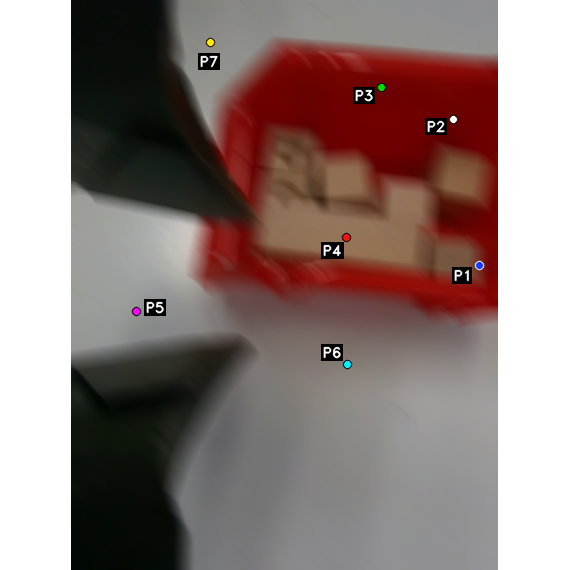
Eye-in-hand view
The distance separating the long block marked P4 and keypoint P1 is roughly 9.6 cm.
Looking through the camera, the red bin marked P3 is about 18.8 cm away.
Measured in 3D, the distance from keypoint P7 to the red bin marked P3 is 15.4 cm.
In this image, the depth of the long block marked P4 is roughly 19.3 cm.
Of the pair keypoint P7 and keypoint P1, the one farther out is keypoint P7.
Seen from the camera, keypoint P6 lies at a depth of 22.7 cm.
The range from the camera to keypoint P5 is 23.4 cm.
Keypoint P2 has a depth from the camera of 20.3 cm.
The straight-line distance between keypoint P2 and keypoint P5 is 23.2 cm.
